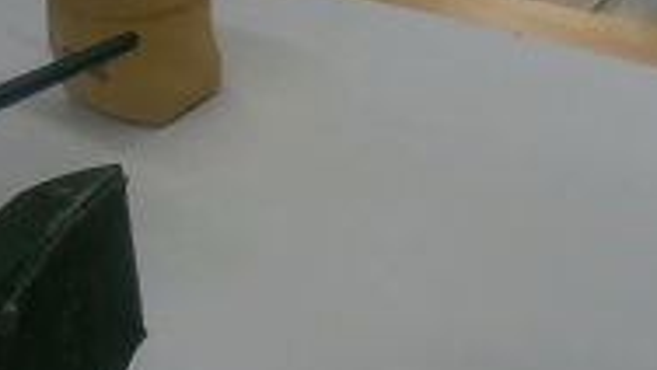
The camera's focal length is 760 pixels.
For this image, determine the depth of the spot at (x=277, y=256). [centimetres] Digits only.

30.1

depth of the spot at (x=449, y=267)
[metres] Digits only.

0.289

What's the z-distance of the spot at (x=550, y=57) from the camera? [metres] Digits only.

0.426

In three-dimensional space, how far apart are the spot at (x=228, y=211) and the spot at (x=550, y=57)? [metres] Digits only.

0.212

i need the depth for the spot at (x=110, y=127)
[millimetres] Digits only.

391

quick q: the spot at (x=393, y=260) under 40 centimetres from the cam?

Yep.

